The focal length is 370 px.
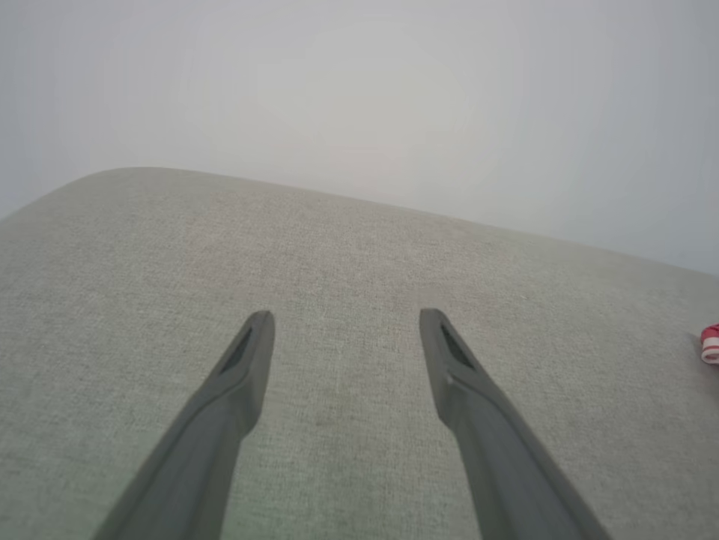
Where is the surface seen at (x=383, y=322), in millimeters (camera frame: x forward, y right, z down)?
(247, 16, 34)

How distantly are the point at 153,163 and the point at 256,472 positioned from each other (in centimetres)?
60.0

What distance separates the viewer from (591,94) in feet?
1.66

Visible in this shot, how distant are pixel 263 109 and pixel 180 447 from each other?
0.57 metres

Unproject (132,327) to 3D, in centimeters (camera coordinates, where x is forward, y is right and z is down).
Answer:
(21.7, -13.6, 3.4)

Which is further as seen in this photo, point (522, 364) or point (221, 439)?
point (522, 364)

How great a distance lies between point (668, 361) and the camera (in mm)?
262

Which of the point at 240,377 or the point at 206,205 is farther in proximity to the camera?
the point at 206,205

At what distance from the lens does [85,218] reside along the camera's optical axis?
313mm

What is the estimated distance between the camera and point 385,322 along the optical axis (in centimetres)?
24.7

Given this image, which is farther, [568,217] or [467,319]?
[568,217]

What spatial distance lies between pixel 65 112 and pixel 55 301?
0.52 m

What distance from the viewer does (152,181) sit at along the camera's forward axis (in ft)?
1.29

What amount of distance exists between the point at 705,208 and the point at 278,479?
2.530ft

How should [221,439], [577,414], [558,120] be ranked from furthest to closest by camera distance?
[558,120]
[577,414]
[221,439]

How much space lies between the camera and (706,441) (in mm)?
214

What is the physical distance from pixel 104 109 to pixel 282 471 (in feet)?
2.10

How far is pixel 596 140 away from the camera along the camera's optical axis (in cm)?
54.4

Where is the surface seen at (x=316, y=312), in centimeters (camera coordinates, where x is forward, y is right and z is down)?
(24.7, -2.9, 2.8)

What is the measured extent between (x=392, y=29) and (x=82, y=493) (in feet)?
1.80

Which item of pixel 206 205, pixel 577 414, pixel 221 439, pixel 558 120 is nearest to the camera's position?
pixel 221 439

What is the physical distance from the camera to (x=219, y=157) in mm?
595

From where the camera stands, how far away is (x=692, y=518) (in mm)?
178
